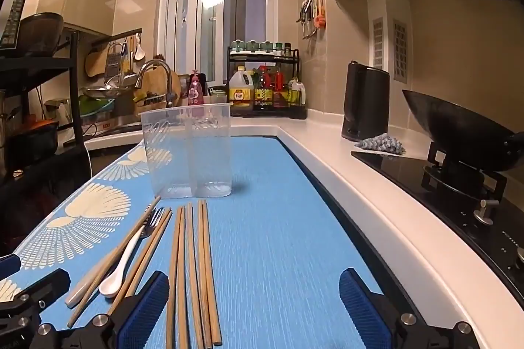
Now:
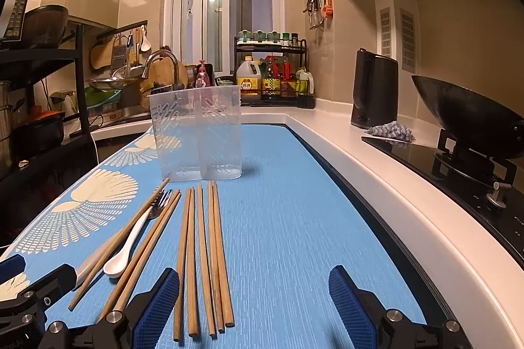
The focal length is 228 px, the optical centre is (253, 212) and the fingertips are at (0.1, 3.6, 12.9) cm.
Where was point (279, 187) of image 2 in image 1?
[267, 206]
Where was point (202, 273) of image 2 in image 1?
[192, 293]
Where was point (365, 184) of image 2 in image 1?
[351, 204]
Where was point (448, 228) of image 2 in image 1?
[430, 247]
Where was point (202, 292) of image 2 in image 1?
[192, 313]
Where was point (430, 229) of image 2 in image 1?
[412, 249]
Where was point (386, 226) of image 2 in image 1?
[371, 245]
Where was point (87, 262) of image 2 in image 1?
[83, 281]
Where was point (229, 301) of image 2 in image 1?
[217, 322]
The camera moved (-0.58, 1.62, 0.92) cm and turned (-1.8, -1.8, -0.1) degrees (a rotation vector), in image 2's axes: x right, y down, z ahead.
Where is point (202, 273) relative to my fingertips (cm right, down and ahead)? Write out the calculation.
Same point in image 1: (192, 293)
Lens distortion: too large to triangulate
Depth by eye ≈ 17.9 cm
Right of the camera ≈ -4.2 cm
Down from the camera ≈ 5.0 cm
From the fingertips = (right, down, depth) - fingertips = (-4.2, 5.0, 17.9) - (0.1, 3.6, 12.9) = (-4.3, 1.4, 5.0) cm
Between the fingers? no
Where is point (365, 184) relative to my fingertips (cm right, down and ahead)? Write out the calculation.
Same point in image 1: (351, 204)
Lens distortion: too large to triangulate
Depth by eye ≈ 26.7 cm
Right of the camera ≈ 14.5 cm
Down from the camera ≈ -3.6 cm
From the fingertips = (right, down, depth) - fingertips = (14.5, -3.6, 26.7) - (0.1, 3.6, 12.9) = (14.4, -7.2, 13.8) cm
Between the fingers? no
